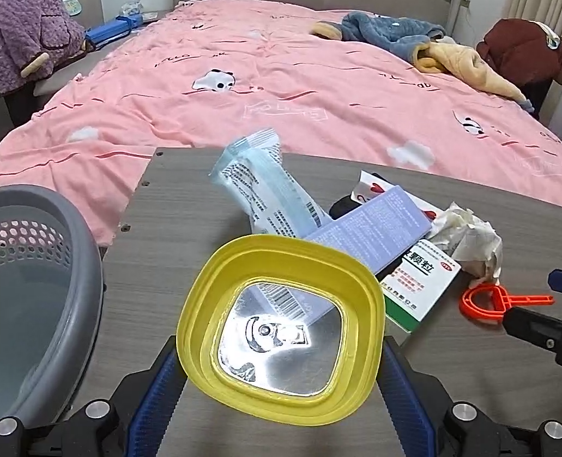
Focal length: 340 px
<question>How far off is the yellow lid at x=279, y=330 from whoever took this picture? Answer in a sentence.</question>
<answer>From the viewpoint of this photo, the yellow lid at x=279, y=330 is 12.4 centimetres away.</answer>
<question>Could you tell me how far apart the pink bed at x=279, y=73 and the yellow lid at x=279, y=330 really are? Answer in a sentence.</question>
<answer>Between the pink bed at x=279, y=73 and the yellow lid at x=279, y=330, the distance is 69.2 centimetres.</answer>
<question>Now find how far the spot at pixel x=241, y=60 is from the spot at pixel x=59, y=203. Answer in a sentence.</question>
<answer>Measured point to point, the spot at pixel x=59, y=203 and the spot at pixel x=241, y=60 are 66.8 centimetres apart.</answer>
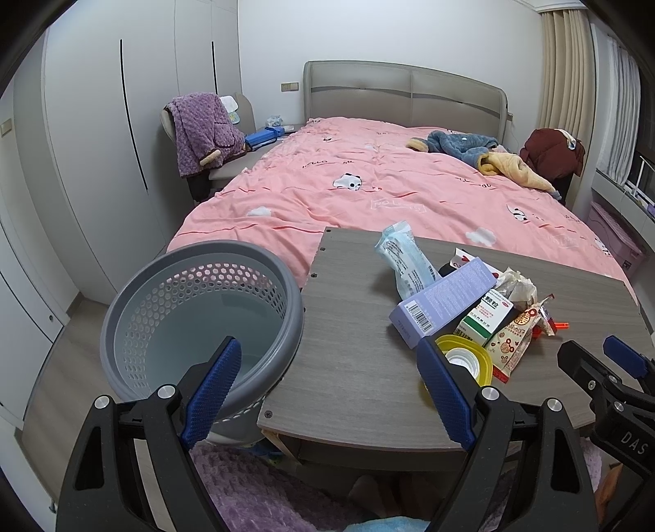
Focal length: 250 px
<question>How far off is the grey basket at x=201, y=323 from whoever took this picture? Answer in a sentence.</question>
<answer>From the viewpoint of this photo, the grey basket at x=201, y=323 is 40.7 centimetres away.</answer>
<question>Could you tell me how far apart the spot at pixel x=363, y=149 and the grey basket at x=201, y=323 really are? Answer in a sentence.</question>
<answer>Between the spot at pixel x=363, y=149 and the grey basket at x=201, y=323, the distance is 102.7 centimetres.</answer>
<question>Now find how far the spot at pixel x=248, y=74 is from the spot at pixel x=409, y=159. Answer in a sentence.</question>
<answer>Measured point to point, the spot at pixel x=409, y=159 and the spot at pixel x=248, y=74 are 209.2 centimetres apart.</answer>
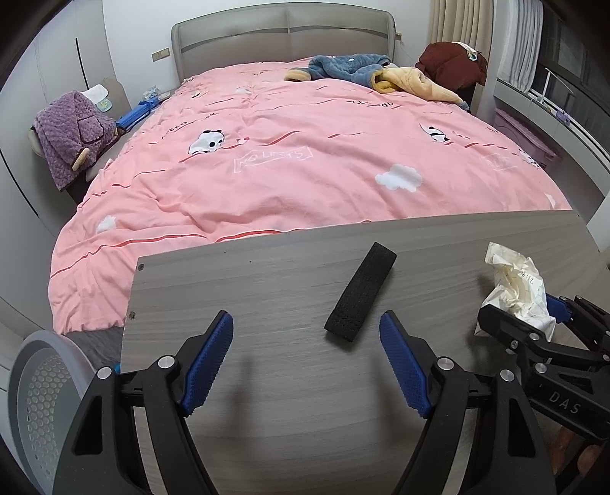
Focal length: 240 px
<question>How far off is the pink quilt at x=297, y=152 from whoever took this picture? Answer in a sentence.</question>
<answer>From the viewpoint of this photo, the pink quilt at x=297, y=152 is 40.2 centimetres away.</answer>
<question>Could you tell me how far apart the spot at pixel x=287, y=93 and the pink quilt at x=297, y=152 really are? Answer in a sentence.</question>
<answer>Between the spot at pixel x=287, y=93 and the pink quilt at x=297, y=152, the distance is 46.8 centimetres.</answer>
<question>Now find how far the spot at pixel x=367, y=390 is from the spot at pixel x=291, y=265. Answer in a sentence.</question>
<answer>Measured point to point, the spot at pixel x=291, y=265 and the spot at pixel x=367, y=390 are 10.6 centimetres apart.</answer>
